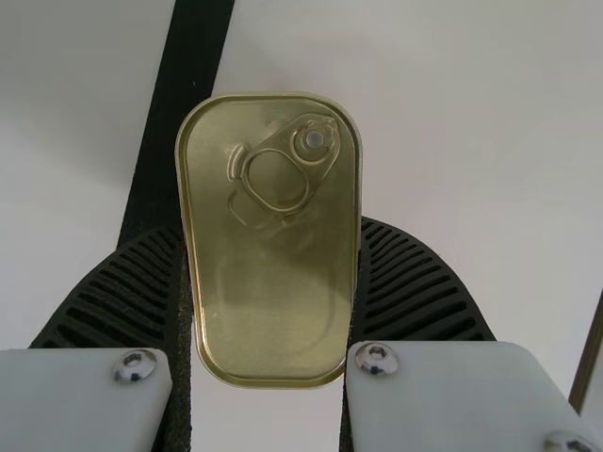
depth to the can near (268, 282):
10.8 cm
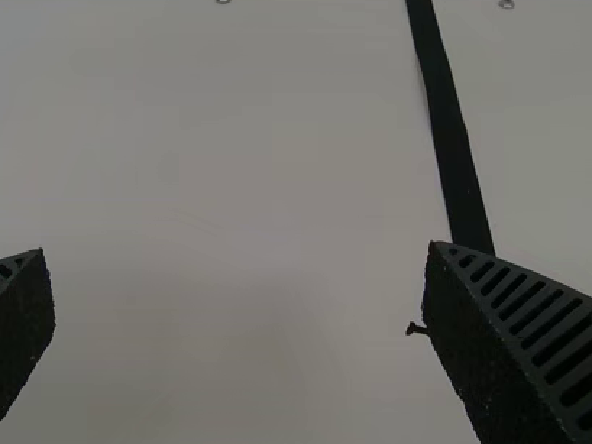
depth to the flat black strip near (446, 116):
42.7 cm
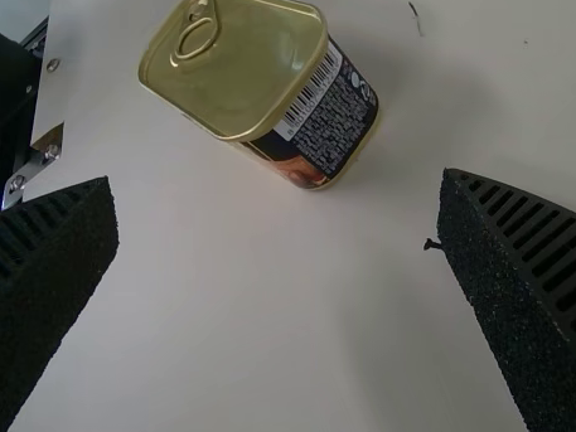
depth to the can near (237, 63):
18.8 cm
